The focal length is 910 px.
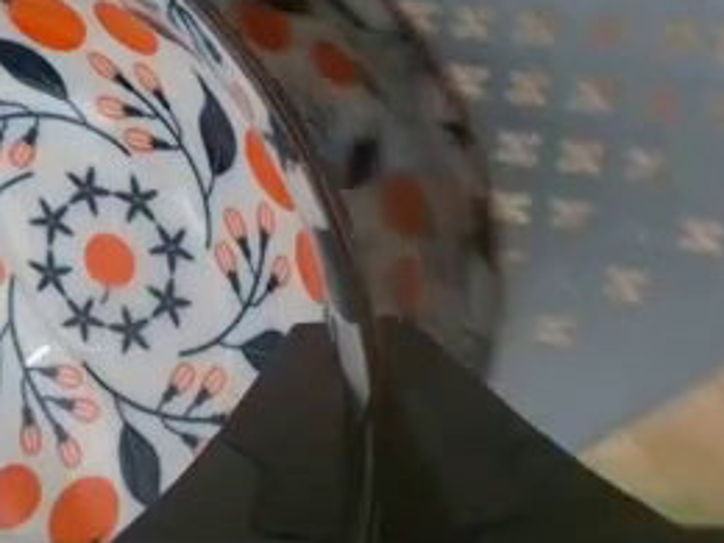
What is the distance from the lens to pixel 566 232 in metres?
0.321

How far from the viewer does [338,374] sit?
0.296 feet

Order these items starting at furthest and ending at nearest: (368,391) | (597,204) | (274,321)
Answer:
(597,204)
(274,321)
(368,391)

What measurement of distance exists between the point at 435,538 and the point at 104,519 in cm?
10.1

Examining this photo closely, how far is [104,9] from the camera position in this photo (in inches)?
5.39

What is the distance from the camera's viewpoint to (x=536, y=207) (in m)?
0.321

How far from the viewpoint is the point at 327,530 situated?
0.063 meters

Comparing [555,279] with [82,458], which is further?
[555,279]

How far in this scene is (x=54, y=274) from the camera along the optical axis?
0.539 feet

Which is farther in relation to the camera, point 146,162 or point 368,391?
point 146,162

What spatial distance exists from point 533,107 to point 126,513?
0.210 meters

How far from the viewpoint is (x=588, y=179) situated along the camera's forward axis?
316 mm

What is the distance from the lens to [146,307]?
161 millimetres

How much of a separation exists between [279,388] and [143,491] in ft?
0.271

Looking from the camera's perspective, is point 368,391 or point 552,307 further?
point 552,307

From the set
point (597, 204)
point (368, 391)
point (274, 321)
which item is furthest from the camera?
point (597, 204)

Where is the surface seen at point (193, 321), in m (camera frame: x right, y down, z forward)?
(-0.030, 0.009, 0.158)

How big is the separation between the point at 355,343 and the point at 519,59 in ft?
0.770

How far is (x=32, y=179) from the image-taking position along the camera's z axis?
0.527ft

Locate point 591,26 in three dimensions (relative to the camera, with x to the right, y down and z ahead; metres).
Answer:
(0.075, -0.081, 0.303)

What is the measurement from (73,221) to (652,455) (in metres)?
0.244

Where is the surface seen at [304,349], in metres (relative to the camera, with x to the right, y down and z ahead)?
(-0.006, 0.008, 0.095)

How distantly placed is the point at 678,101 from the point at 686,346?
3.29 inches
